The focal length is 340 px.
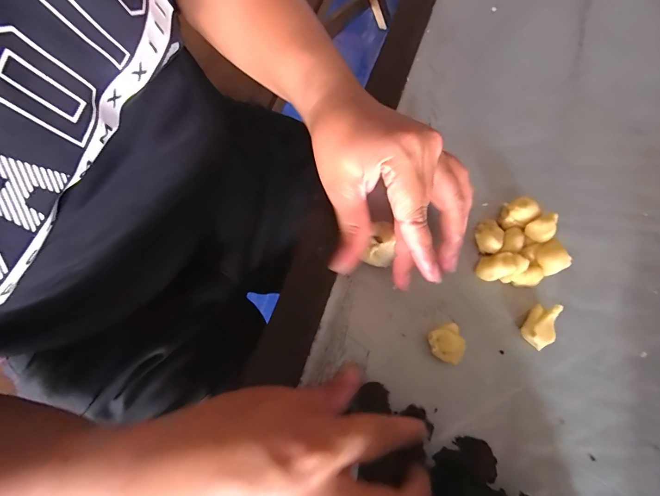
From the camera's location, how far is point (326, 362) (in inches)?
9.99

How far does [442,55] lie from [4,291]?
1.329ft

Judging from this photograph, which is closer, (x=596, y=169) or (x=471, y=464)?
(x=471, y=464)

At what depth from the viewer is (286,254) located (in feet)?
1.397

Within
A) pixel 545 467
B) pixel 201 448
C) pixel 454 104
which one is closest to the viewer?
pixel 201 448

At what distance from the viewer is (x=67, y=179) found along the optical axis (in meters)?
0.206

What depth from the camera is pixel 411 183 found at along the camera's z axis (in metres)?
0.218

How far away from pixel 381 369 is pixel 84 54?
27.1cm

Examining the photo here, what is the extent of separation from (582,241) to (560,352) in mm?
97

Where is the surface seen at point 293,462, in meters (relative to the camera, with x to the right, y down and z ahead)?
(-0.018, 0.106, 0.171)

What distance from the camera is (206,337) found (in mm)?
383

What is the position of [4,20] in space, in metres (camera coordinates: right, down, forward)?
(-0.150, -0.105, 0.158)

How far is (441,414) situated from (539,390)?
76mm

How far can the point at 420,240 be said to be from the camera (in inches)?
8.96

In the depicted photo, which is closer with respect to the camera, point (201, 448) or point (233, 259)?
point (201, 448)

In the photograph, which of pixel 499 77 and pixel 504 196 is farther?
pixel 499 77

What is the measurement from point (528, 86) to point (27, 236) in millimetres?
426

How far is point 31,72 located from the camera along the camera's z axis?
0.573 feet

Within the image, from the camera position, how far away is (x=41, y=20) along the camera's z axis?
0.563 ft

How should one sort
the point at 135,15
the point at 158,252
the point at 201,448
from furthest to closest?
the point at 158,252
the point at 135,15
the point at 201,448

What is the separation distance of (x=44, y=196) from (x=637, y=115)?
0.484 metres

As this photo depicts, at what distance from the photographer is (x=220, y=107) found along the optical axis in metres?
0.381

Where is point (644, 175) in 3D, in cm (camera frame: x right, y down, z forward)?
(27.9, -6.4, 30.5)
